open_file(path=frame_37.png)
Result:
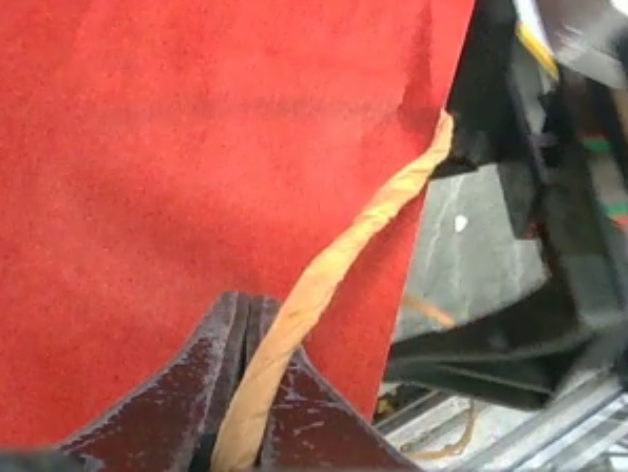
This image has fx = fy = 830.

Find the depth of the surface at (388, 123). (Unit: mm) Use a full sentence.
The scene depth at the surface at (388, 123) is 175 mm.
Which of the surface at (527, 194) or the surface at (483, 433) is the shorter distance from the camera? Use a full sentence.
Between the surface at (483, 433) and the surface at (527, 194), the nearer to the camera turns out to be the surface at (527, 194).
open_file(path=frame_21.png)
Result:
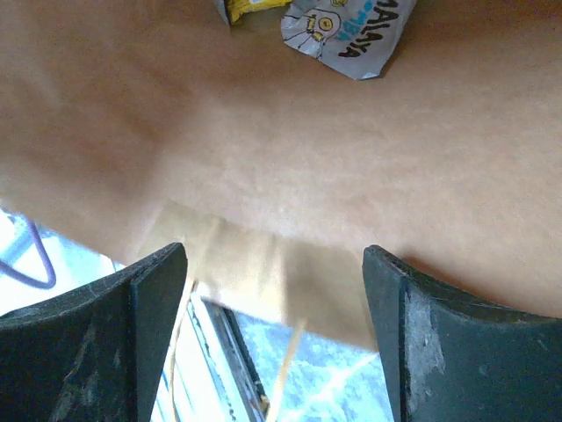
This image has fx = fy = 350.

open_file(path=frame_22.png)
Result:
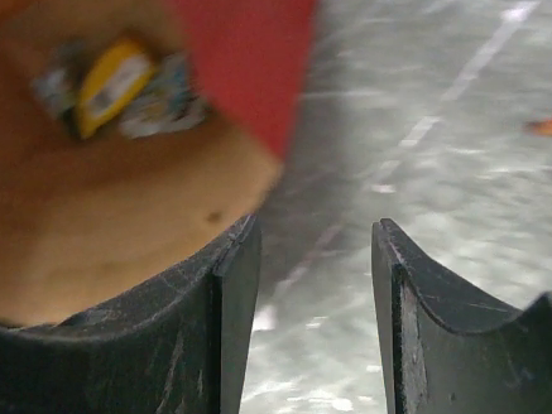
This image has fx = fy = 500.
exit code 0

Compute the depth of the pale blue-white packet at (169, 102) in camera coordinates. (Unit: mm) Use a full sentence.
The camera is separated from the pale blue-white packet at (169, 102) by 475 mm.
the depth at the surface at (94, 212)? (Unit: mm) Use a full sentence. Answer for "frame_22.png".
From where the picture was taken, the surface at (94, 212) is about 432 mm away.
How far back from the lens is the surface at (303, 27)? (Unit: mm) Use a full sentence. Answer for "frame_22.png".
Seen from the camera, the surface at (303, 27) lies at a depth of 355 mm.
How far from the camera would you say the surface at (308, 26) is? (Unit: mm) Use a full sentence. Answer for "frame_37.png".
The z-distance from the camera to the surface at (308, 26) is 181 mm.
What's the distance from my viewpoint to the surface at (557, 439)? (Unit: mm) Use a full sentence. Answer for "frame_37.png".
The surface at (557, 439) appears at a camera distance of 540 mm.
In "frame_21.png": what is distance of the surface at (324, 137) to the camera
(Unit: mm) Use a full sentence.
The surface at (324, 137) appears at a camera distance of 223 mm.
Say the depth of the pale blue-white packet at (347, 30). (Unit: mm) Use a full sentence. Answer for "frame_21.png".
From the look of it, the pale blue-white packet at (347, 30) is 241 mm from the camera.
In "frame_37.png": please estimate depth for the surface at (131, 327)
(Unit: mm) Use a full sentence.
Measured from the camera, the surface at (131, 327) is 157 mm away.
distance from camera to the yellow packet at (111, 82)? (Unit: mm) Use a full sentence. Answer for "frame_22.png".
The yellow packet at (111, 82) has a depth from the camera of 488 mm.
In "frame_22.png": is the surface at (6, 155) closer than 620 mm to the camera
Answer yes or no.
yes
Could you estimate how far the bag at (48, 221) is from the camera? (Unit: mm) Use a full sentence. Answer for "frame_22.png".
Measured from the camera, the bag at (48, 221) is 436 mm away.
